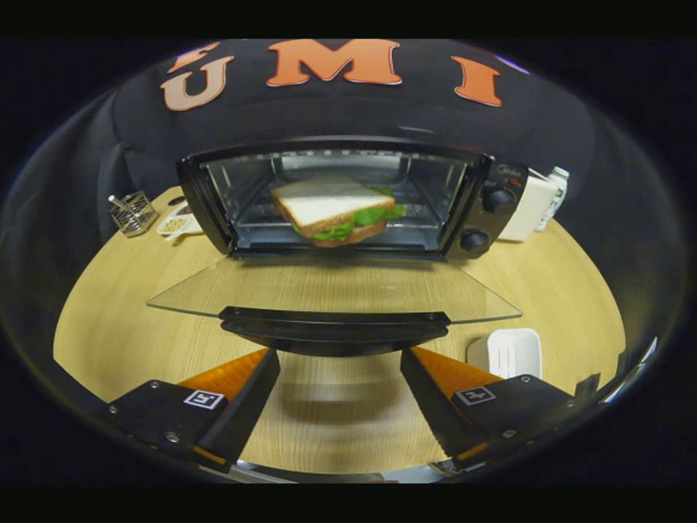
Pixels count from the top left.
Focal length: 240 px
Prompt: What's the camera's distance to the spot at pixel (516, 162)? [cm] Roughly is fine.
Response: Around 18 cm.

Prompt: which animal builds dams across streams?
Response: The beaver.

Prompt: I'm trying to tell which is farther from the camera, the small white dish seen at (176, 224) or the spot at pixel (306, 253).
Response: I'd go with the small white dish seen at (176, 224).

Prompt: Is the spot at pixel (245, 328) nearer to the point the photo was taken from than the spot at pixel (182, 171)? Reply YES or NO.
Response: YES

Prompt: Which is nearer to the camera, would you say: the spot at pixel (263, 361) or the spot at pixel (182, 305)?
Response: The spot at pixel (263, 361), by the look of it.

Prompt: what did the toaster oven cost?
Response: Can't tell from a photo.

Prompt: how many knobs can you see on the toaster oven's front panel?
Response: Two knobs are visible on the front panel.

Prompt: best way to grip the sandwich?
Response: Gently from both sides, keeping it level.

